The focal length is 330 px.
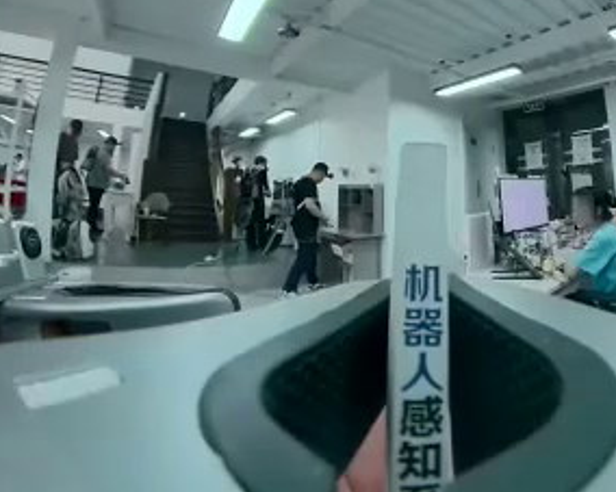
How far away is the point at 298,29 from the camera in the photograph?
93.32 inches

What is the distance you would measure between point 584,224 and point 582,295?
0.377 m

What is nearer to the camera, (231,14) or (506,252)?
(506,252)

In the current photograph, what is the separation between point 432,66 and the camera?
11.071ft

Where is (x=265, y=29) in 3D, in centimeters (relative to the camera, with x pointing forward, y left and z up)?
(292.8, 56.0, 208.4)

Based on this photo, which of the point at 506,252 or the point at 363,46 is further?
the point at 363,46

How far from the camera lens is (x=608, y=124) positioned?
2696mm

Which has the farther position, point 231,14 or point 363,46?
point 363,46

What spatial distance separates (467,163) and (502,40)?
1.689 meters

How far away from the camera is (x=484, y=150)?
3.818 metres

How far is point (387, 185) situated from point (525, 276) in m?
2.345

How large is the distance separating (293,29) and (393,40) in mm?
1162

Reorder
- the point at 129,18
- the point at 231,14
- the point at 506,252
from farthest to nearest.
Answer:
1. the point at 129,18
2. the point at 231,14
3. the point at 506,252

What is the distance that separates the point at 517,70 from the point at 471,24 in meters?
0.654

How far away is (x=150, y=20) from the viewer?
9.697 ft

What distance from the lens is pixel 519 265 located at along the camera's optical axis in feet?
5.132

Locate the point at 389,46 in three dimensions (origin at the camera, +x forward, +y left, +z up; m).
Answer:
(2.915, -0.749, 2.032)

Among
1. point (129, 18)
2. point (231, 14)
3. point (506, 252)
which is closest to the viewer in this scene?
point (506, 252)

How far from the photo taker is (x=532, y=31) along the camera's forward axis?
2218mm

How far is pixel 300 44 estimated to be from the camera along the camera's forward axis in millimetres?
2913

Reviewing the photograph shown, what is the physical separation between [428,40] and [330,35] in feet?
3.424

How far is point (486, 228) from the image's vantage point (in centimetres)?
169.7

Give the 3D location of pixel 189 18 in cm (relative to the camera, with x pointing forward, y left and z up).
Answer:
(286.9, 134.6, 210.0)
